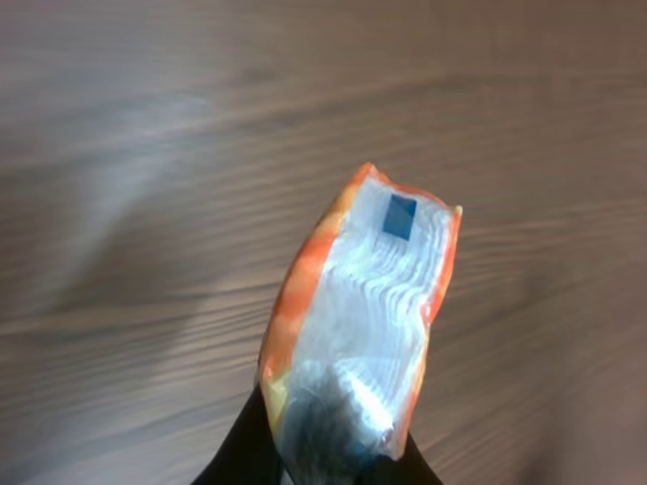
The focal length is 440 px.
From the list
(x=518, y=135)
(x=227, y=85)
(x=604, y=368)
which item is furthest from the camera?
(x=604, y=368)

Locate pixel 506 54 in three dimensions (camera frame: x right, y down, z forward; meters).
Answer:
(0.148, -0.154, 0.366)

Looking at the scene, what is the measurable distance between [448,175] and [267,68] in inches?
6.36

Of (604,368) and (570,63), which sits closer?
(570,63)

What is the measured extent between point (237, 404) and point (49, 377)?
0.357 feet

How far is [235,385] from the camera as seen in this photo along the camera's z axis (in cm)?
27.0

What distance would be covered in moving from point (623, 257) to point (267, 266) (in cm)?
40.1

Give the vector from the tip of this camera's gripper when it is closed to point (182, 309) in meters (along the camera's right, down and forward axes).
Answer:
(-0.075, 0.005, 0.155)

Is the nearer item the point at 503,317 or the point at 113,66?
the point at 113,66

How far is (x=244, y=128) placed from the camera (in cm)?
26.1

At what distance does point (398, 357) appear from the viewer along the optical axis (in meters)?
0.07

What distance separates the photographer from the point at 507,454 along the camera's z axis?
0.41m

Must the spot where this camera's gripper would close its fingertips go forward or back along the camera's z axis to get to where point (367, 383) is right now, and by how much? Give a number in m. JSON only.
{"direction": "back", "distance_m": 0.030}

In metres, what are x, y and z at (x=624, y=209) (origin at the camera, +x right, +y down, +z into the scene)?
(0.309, -0.034, 0.468)

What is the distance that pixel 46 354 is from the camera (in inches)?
8.53

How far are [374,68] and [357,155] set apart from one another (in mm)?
62

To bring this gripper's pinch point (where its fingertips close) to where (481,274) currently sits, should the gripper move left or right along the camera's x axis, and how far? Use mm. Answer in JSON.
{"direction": "right", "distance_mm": 138}

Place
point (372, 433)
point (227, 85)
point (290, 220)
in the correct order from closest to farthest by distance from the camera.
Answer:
1. point (372, 433)
2. point (227, 85)
3. point (290, 220)

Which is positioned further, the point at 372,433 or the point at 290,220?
the point at 290,220

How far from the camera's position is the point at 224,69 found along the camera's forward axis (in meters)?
0.25

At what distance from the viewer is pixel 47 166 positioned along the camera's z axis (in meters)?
0.21

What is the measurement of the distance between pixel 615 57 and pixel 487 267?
257 millimetres

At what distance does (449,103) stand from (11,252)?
0.30 metres

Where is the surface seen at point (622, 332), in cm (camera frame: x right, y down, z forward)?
(31.7, 9.6, 48.4)

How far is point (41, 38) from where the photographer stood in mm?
206

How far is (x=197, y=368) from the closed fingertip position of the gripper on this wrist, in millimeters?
181

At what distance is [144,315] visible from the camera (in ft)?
0.79
